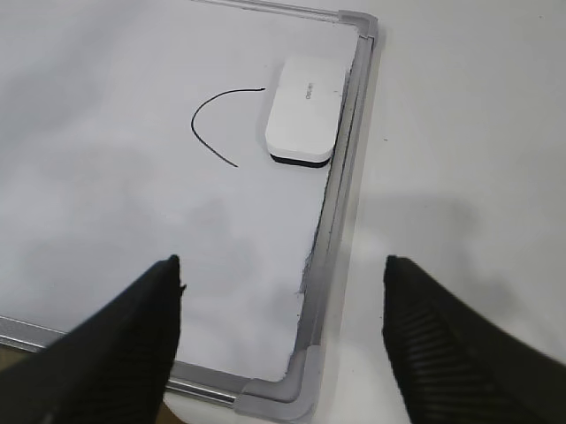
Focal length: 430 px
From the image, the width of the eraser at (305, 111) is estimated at 6.2 cm.
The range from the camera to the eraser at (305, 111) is 38.9 cm.
